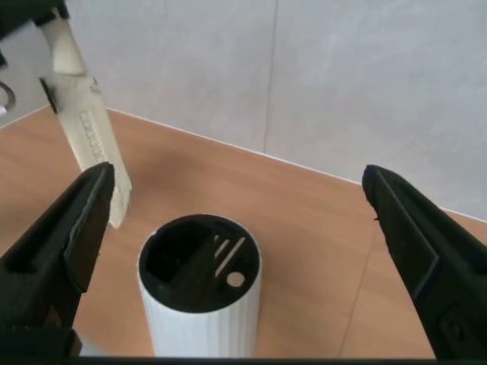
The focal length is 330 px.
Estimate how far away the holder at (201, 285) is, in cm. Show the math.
True span ≈ 13.7 cm
Endpoints: (140, 284), (259, 286)
Apparent span = √((259 - 140)² + (286 - 284)²) = 119 px
Distance = focal length × true span / apparent span = 330 × 13.7 / 119 = 38.0 cm
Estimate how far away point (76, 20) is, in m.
0.954
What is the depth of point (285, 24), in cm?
68.5
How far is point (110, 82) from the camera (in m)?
1.045
